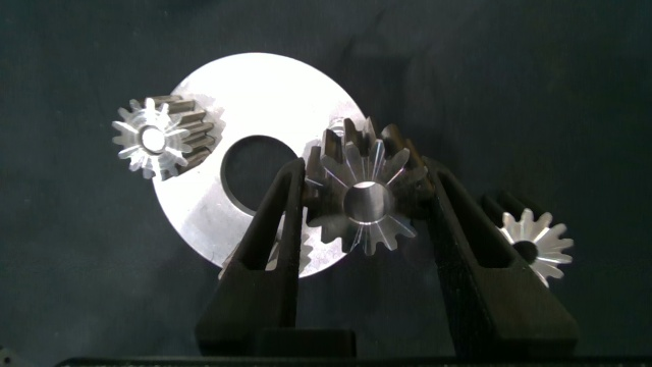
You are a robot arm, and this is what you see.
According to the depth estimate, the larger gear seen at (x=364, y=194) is 10.2 cm from the camera.
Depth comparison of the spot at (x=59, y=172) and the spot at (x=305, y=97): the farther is the spot at (x=59, y=172).
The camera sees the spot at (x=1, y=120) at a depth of 20.8 cm.
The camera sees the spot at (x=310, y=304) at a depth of 22.4 cm.
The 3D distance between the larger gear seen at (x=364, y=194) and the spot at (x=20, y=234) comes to 26.4 cm.
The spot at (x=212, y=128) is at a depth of 18.6 cm.
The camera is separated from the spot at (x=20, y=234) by 23.1 cm.
